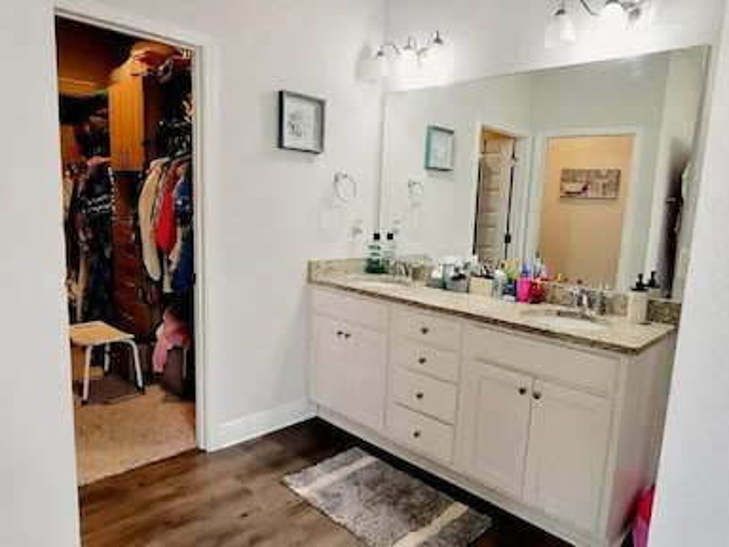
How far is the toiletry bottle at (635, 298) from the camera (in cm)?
208.6
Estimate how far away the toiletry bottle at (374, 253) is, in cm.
311.3
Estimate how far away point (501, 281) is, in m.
2.559
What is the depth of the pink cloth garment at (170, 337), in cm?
313.7
